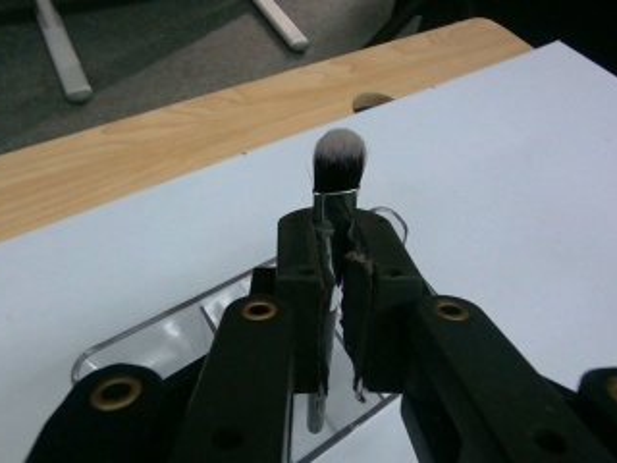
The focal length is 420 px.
the surface at 598,201 depth estimate (inches):
13
the surface at 137,27 camera range (inches):
55
farther from camera (the surface at 226,261 vs the surface at 91,328):
surface at 226,261
range to the surface at 226,290 (inches):
10
the surface at 226,290 → the surface at 598,201 length (inches):
12
the surface at 498,201 camera depth (inches):
13
the surface at 112,199 camera range (inches):
12
